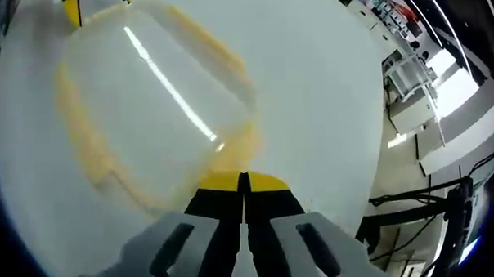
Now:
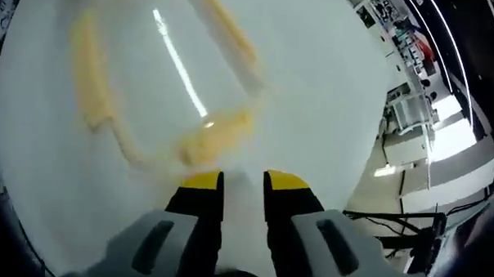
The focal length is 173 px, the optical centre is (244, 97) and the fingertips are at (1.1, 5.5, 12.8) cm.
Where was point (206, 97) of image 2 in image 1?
[210, 118]
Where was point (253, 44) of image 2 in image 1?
[235, 52]
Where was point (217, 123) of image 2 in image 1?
[227, 143]
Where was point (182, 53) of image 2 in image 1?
[171, 78]
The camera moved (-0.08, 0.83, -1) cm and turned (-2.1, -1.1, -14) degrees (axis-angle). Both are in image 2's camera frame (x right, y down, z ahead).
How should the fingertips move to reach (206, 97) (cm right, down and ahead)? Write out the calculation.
Match in image 1: (210, 118)
Lens distortion: small
With the camera's turn undone = (210, 118) rotated by (2.1, 1.1, 14) degrees = (210, 103)
Parallax in y = 103 - 97 = 6 px, too small to triangulate
Depth by eye ≈ 14.1 cm
Right of the camera = (x - centre x) × depth / focal length = (206 - 244) × 14.1 / 173 = -3.1 cm
Down from the camera = (y - centre y) × depth / focal length = (97 - 97) × 14.1 / 173 = 0.0 cm
Offset = (right, down, depth) - fingertips = (-3.1, 0.0, 14.1) - (1.1, 5.5, 12.8) = (-4.2, -5.5, 1.3) cm
Between the fingers? no
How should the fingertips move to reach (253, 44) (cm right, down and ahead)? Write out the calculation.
Match in image 1: (235, 52)
Lens distortion: small
With the camera's turn undone = (235, 52) rotated by (2.1, 1.1, 14) degrees = (250, 45)
Parallax in x = 250 - 253 = -3 px, too small to triangulate
Depth by eye ≈ 19.2 cm
Right of the camera = (x - centre x) × depth / focal length = (253 - 244) × 19.2 / 173 = 1.0 cm
Down from the camera = (y - centre y) × depth / focal length = (44 - 97) × 19.2 / 173 = -5.9 cm
Offset = (right, down, depth) - fingertips = (1.0, -5.9, 19.2) - (1.1, 5.5, 12.8) = (-0.1, -11.4, 6.4) cm
Between the fingers? no
